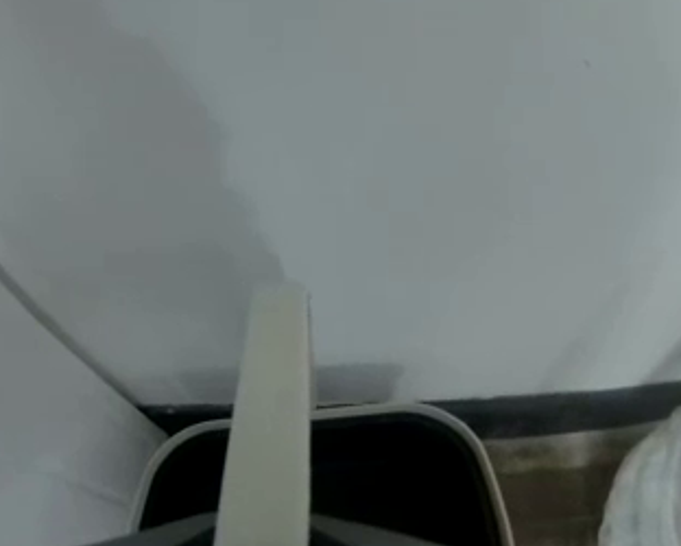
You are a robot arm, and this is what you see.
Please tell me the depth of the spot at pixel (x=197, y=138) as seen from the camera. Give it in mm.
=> 153 millimeters
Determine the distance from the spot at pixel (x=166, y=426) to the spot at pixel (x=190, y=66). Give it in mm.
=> 411 millimeters
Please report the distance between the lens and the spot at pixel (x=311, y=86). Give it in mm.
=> 144 millimeters
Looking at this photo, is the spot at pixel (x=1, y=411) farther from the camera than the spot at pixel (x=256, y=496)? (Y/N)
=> Y
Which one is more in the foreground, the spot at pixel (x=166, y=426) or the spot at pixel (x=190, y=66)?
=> The spot at pixel (x=190, y=66)
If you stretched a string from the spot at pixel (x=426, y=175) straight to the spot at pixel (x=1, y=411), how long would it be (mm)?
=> 340 millimeters
